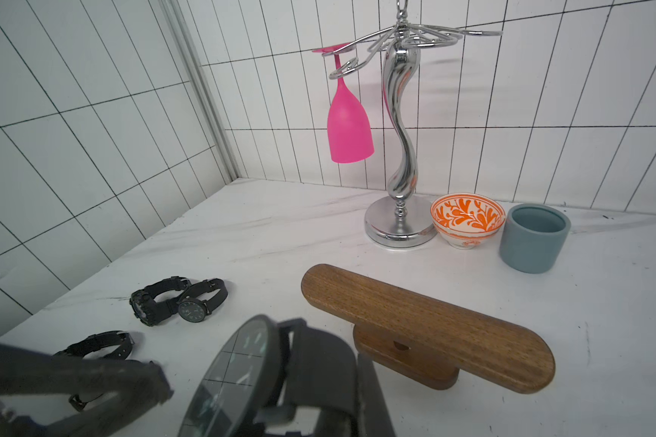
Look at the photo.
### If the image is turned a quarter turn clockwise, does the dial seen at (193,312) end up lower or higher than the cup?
higher

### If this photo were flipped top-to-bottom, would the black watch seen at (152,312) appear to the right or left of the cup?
left

